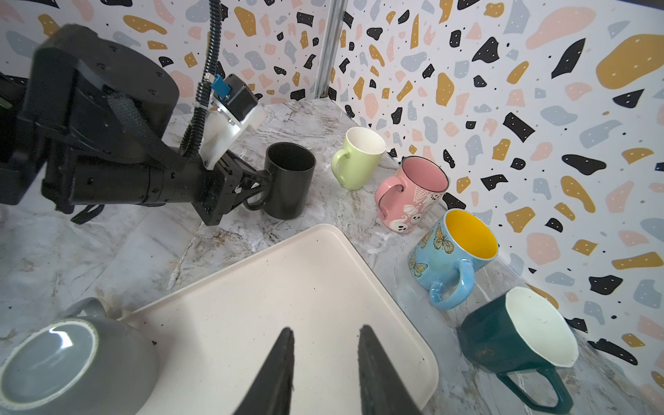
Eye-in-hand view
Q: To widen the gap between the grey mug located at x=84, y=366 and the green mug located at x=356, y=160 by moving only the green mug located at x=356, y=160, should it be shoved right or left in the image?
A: Right.
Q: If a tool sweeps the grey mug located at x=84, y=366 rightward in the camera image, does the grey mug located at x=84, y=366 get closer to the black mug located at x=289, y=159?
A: Yes.
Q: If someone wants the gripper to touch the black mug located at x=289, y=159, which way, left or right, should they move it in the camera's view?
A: Left.
